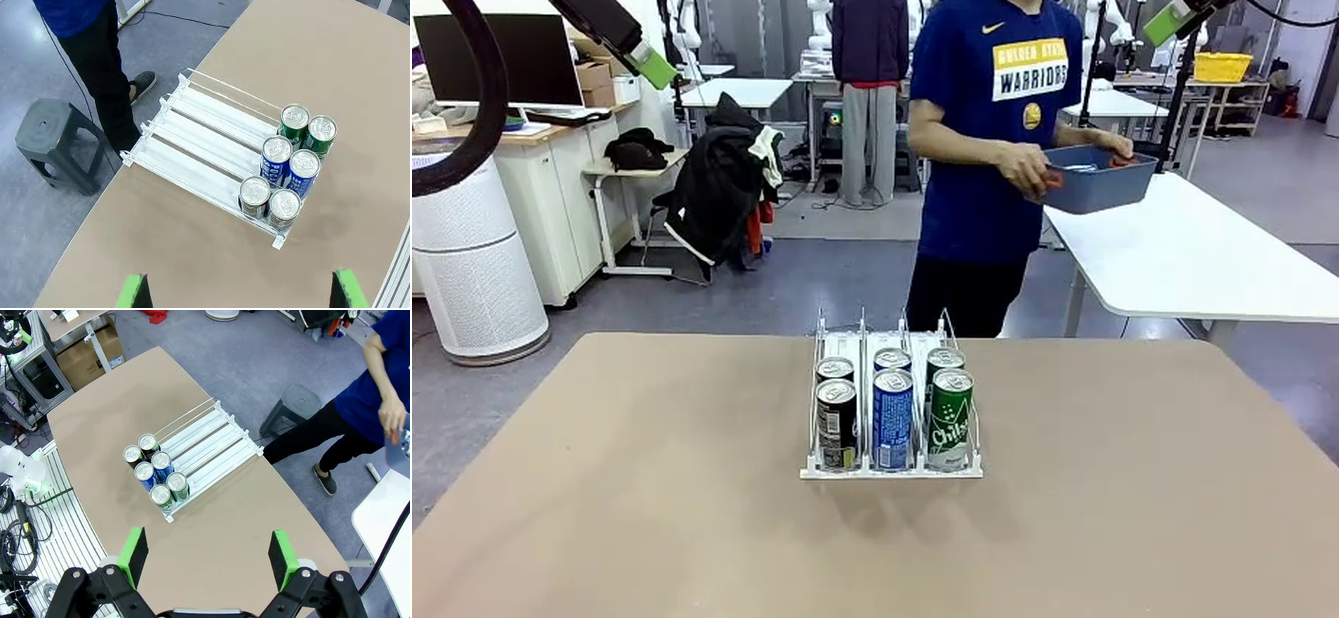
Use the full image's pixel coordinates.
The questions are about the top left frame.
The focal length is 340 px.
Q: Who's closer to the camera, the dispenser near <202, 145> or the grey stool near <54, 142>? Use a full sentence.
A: In the comparison between the dispenser near <202, 145> and the grey stool near <54, 142>, the closer to the camera is the dispenser.
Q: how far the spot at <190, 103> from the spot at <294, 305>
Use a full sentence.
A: The estimated distance from the spot at <294, 305> to the spot at <190, 103> is 0.49 m.
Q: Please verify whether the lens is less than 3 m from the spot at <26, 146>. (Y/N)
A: Y
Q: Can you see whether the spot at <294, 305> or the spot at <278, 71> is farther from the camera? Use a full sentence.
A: Of the spot at <294, 305> and the spot at <278, 71>, the one sitting further away is the spot at <278, 71>.
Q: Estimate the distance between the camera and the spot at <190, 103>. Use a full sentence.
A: In this image, the depth of the spot at <190, 103> is roughly 0.78 m.
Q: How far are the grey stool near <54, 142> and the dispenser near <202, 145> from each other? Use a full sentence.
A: As the crow flies, the grey stool near <54, 142> to the dispenser near <202, 145> is 0.88 m.
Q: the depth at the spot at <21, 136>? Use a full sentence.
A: From the lens, the spot at <21, 136> is about 1.39 m away.
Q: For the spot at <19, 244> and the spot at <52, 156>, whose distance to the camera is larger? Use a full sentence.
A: Of the spot at <19, 244> and the spot at <52, 156>, the one sitting further away is the spot at <19, 244>.
